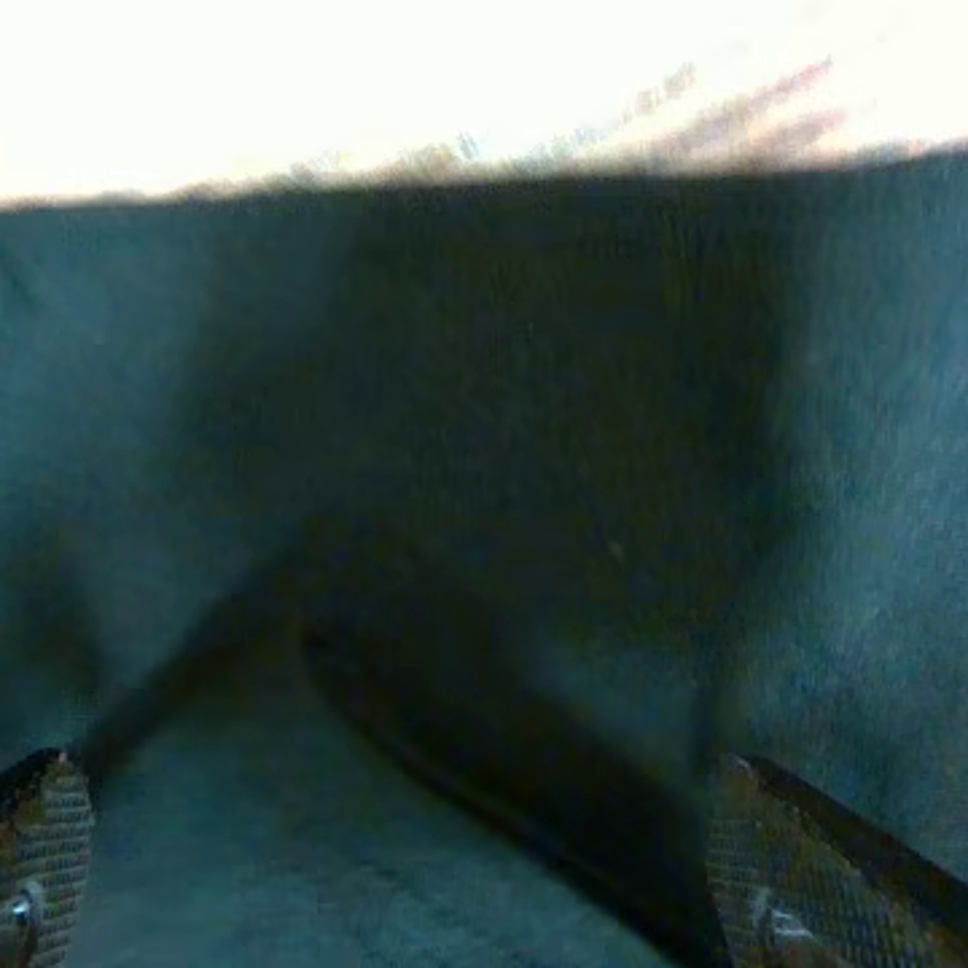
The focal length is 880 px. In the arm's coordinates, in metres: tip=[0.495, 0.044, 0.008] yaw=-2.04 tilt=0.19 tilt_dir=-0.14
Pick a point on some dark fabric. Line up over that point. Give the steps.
Dark fabric: pixel (813, 428)
Going straight down, the gripper lands at: (401, 737)
Gap right in the picture ~ 0.045 m
Gap up in the picture ~ 0.040 m
Picture right, in the arm's axes = (cos(yaw), sin(yaw)) = (cos(-2.04), sin(-2.04)) = (-0.452, -0.892)
Picture up, in the arm's axes = (-sin(yaw), cos(yaw)) = (0.892, -0.452)
Move = gap right * picture right + gap up * picture up = 0.045 * (-0.452, -0.892) + 0.040 * (0.892, -0.452) = (0.015, -0.058) m
New position = tip + move = (0.495, 0.044) + (0.015, -0.058) = (0.510, -0.014) m
Length of the move = sqrt(0.015**2 + (-0.058)**2) = 0.060 m
Lined up already (within 0.02 m)? 0.060 >= 0.02, so no
